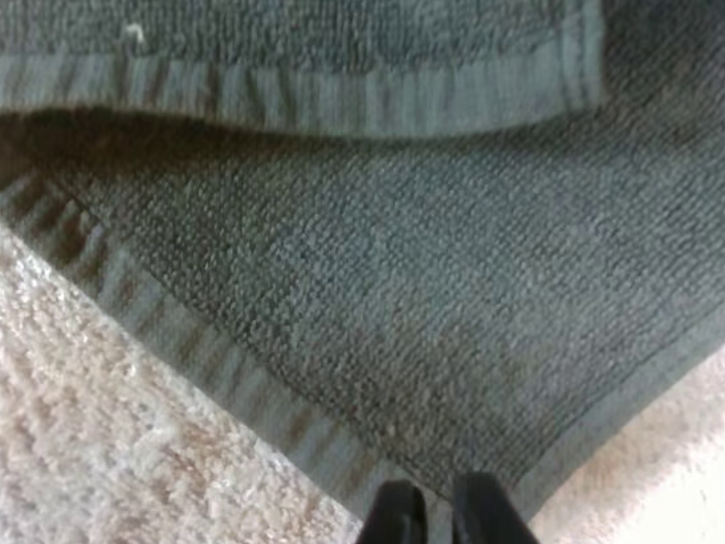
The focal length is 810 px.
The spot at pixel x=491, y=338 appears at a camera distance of 131 mm.
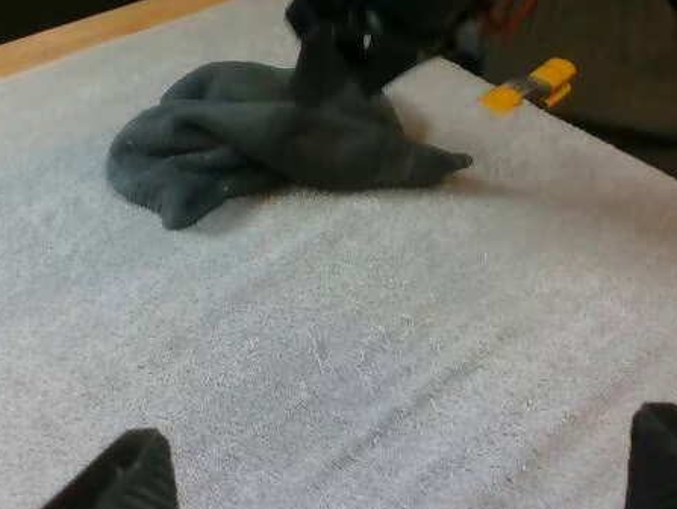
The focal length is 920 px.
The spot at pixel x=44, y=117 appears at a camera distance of 634 mm.
